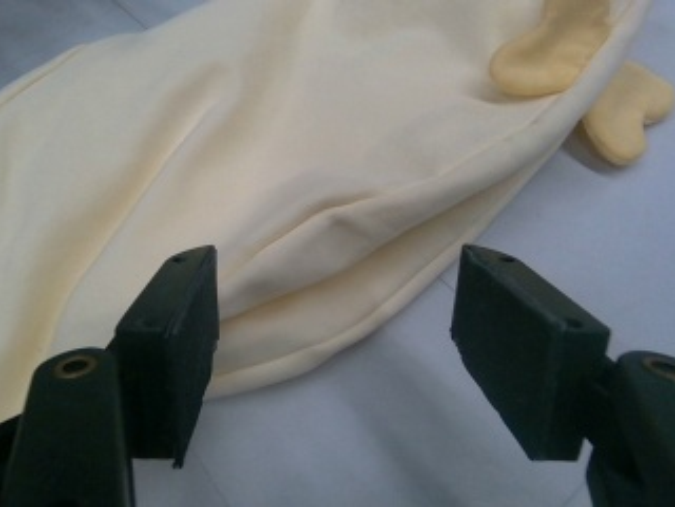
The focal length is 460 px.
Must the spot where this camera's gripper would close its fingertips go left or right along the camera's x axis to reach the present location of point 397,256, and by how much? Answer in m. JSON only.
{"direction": "right", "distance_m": 0.020}

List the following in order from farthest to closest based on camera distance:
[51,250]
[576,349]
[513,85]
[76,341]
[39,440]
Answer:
[513,85], [51,250], [76,341], [576,349], [39,440]

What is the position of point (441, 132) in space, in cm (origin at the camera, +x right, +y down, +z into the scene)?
(3.4, -4.0, 15.6)

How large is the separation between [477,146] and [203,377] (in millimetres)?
109

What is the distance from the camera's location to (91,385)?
58 mm

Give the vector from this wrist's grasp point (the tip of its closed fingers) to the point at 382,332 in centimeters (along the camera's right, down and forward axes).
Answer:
(1.6, 1.8, 3.3)

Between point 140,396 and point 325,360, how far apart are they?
0.260 feet

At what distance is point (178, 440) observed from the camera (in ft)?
0.22

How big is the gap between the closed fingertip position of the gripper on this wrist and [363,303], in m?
0.03

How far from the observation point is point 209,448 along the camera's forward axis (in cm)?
13.1

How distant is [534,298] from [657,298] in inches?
3.74

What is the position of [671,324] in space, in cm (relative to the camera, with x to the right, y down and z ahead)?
(9.8, 2.1, 14.4)

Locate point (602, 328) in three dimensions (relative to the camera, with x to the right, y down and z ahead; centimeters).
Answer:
(3.9, 1.1, 7.2)

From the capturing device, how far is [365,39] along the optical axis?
0.19 metres

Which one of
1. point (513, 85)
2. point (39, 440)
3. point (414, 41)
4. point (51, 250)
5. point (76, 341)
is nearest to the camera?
point (39, 440)

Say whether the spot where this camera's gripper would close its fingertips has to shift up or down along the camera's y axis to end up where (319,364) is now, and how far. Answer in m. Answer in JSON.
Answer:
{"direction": "down", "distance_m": 0.027}

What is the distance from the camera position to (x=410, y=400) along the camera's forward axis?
13.5cm

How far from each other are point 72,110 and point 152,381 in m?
0.14

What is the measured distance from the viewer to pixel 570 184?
0.17 m

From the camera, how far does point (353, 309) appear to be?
14.2 centimetres

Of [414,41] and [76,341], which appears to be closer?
[76,341]

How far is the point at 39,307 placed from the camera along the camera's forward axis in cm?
12.5

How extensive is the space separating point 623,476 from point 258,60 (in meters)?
0.17

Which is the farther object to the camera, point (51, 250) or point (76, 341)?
point (51, 250)

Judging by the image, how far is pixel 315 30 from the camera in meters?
0.20

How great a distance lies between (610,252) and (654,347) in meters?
0.03
